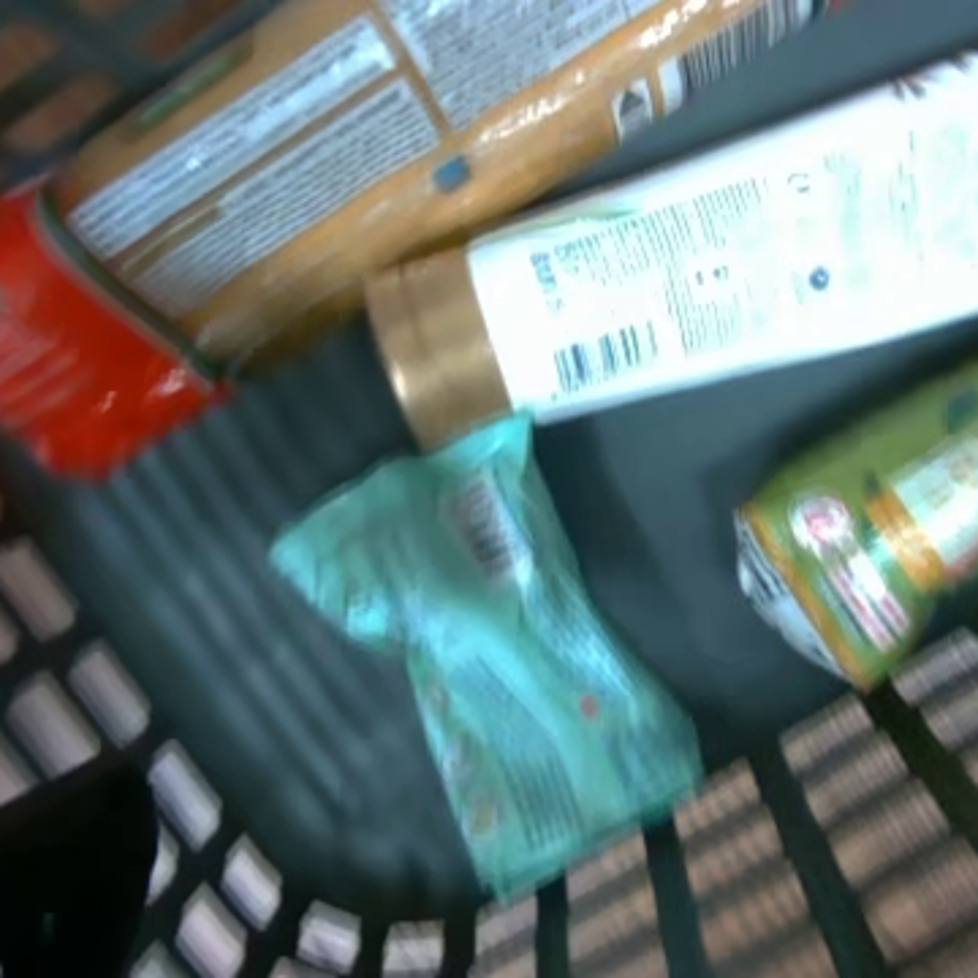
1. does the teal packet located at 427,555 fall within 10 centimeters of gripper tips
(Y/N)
N.
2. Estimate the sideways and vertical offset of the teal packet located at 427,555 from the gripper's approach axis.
Left 4.7 centimeters, down 4.8 centimeters.
